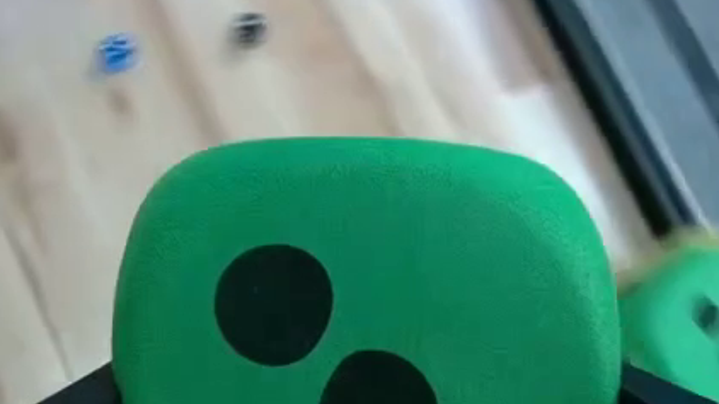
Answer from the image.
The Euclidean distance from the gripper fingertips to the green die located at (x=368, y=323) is 32 millimetres.
